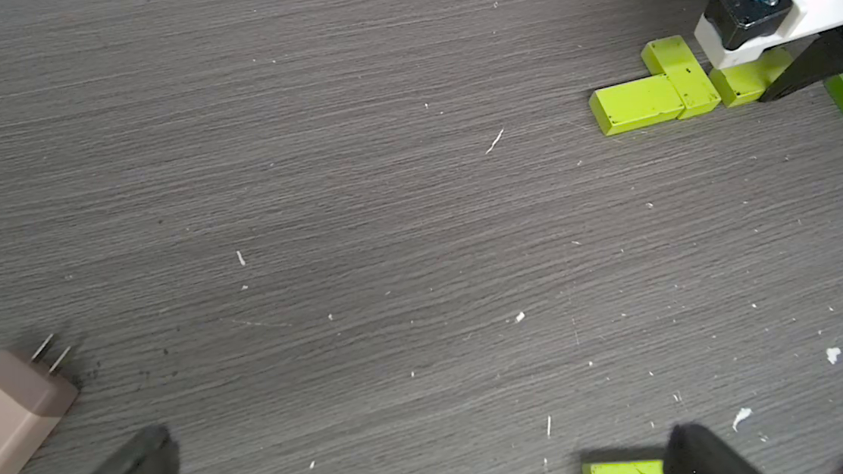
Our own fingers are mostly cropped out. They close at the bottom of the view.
sideways alignment to the lime green rectangular blocks at (681,80): 19.6 cm to the right.
TCP to the lime green rectangular blocks at (681,80) along tool axis: 29.8 cm.
